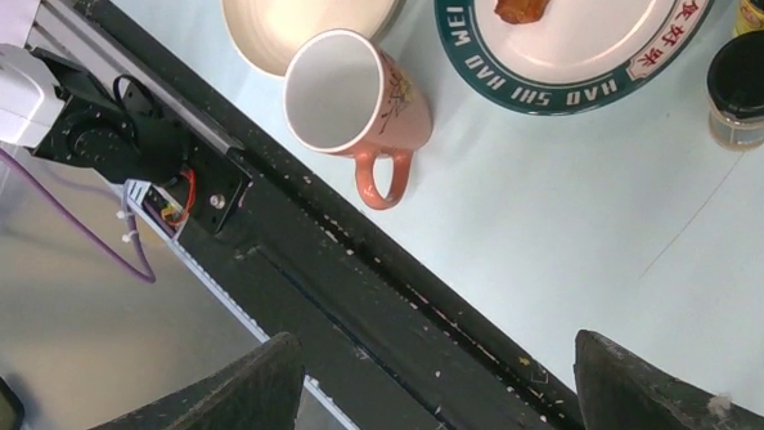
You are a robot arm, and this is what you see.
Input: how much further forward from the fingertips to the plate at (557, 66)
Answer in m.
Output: ~0.29 meters.
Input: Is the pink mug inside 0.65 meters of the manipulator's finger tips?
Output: Yes.
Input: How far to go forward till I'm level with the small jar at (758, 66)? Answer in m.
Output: ~0.16 meters.
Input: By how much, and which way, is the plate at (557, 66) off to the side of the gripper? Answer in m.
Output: Right: 0.09 meters.
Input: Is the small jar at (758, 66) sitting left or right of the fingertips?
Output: Right.
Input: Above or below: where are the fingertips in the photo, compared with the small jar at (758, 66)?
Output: Below.
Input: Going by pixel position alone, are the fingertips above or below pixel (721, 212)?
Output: Below.
